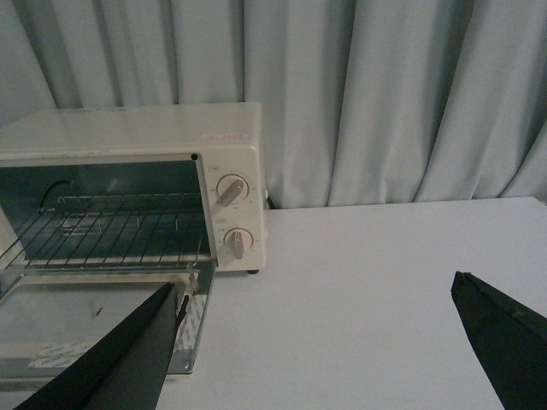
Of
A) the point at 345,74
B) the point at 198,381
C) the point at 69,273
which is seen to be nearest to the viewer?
the point at 198,381

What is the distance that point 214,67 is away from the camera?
1.655ft

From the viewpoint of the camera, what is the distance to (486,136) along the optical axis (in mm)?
564

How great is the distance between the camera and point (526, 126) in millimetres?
575

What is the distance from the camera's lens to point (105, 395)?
65 mm

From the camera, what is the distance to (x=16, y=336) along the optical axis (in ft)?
1.345

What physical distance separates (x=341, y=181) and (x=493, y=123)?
26.0cm

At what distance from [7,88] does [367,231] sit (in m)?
0.617

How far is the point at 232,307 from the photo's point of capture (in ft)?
1.449

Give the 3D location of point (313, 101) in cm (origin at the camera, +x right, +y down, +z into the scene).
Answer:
(6.2, -17.2, 53.9)

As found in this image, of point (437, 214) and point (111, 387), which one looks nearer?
point (111, 387)

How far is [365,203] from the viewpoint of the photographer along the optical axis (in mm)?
655

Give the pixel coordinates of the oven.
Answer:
(138,137)

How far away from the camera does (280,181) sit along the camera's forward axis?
2.001ft

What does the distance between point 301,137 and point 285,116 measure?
48 mm

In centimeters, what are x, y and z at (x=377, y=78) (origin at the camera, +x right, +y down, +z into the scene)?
(15.5, -19.7, 50.8)

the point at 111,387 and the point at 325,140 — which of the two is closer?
the point at 111,387

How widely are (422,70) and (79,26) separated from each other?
506 mm
